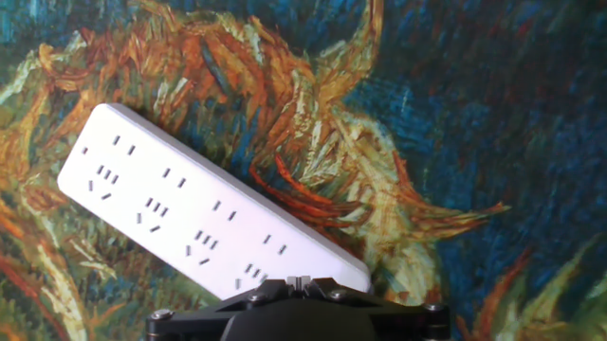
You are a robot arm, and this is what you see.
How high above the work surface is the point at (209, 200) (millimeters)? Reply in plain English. Its height is 28 mm.
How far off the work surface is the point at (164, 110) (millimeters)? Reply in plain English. It's 0 mm up.
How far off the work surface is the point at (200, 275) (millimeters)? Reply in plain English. Its height is 28 mm.
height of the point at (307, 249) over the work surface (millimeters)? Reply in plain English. It's 27 mm up.
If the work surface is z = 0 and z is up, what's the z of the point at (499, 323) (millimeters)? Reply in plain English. Its height is 0 mm.
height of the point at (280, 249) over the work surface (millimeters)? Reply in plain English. Its height is 28 mm.
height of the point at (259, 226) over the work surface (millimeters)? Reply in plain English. It's 27 mm up.
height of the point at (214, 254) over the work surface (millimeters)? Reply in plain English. Its height is 28 mm.
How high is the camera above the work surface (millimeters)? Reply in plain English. It's 307 mm up.
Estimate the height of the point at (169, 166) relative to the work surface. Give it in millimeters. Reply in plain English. Its height is 28 mm.
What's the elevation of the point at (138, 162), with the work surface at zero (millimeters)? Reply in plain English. It's 28 mm up.
